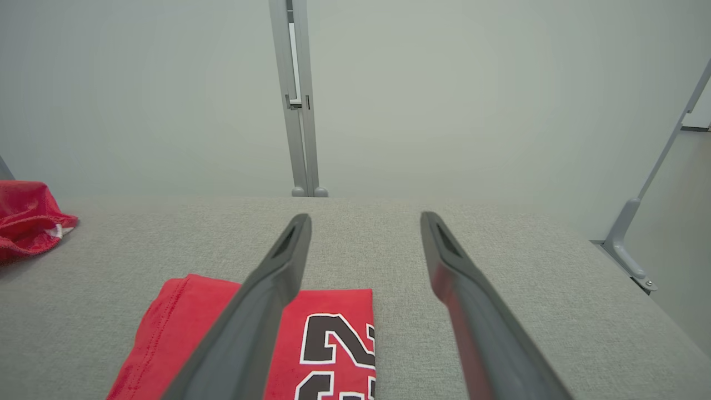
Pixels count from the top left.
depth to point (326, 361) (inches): 8.6
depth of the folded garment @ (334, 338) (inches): 9.3
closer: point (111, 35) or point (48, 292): point (48, 292)
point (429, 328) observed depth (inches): 10.8
